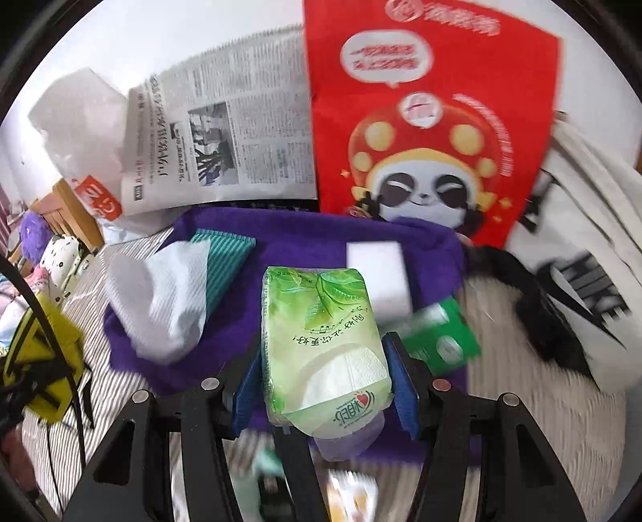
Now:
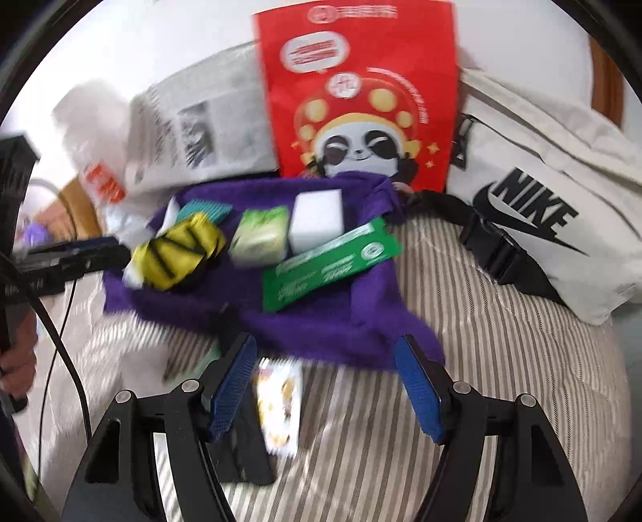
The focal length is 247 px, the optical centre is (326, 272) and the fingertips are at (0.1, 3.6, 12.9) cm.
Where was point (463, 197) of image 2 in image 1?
[524, 262]
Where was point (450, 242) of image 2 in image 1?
[504, 310]
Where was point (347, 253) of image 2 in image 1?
[420, 347]
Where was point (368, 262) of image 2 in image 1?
[446, 364]
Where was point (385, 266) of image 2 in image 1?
[464, 371]
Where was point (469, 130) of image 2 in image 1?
[547, 191]
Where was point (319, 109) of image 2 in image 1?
[383, 135]
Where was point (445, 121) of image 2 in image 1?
[527, 177]
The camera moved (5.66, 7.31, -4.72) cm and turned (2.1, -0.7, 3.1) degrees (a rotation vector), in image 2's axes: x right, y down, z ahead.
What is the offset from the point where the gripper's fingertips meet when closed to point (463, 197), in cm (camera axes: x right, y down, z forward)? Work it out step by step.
Match in image 1: (524, 262)
Lens distortion: too large to triangulate
Depth: about 25.1 cm
Right of the camera: about 16.3 cm
Down from the camera: about -8.8 cm
Offset = (right, down, depth) - fingertips = (16.3, -8.8, 25.1) - (0.1, 3.6, 12.9) = (16.2, -12.4, 12.2) cm
Between the fingers? no
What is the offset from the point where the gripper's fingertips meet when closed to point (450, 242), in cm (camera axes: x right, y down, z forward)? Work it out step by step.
Match in image 1: (504, 310)
Lens distortion: too large to triangulate
Depth: about 25.4 cm
Right of the camera: about 14.1 cm
Down from the camera: about -3.4 cm
Offset = (right, down, depth) - fingertips = (14.1, -3.4, 25.4) - (0.1, 3.6, 12.9) = (14.0, -7.0, 12.5) cm
Between the fingers? no
